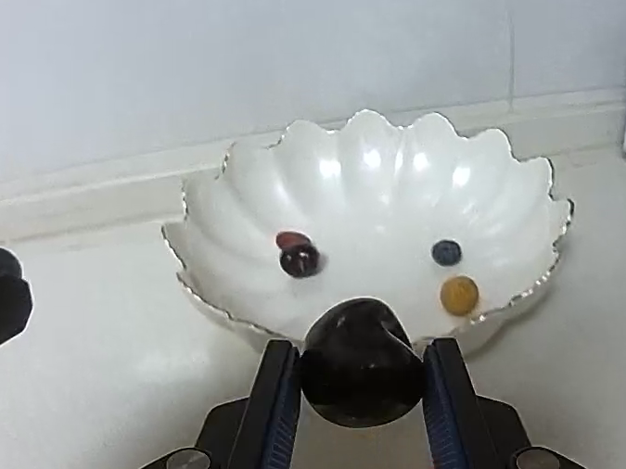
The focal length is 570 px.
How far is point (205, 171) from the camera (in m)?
0.521
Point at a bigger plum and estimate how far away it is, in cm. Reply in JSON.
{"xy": [363, 361], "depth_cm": 11.5}
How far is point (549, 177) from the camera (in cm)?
41.1
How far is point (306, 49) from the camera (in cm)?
49.4
